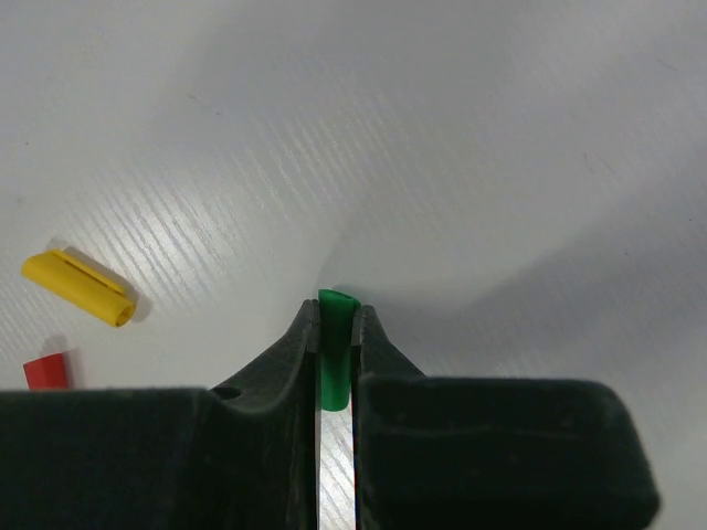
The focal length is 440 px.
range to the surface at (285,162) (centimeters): 14.9
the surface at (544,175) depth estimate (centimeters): 13.7
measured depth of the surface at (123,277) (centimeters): 16.4
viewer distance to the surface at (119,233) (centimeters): 16.2
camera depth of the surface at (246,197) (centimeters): 15.3
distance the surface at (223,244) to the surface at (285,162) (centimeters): 3.7
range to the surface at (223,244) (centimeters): 15.6
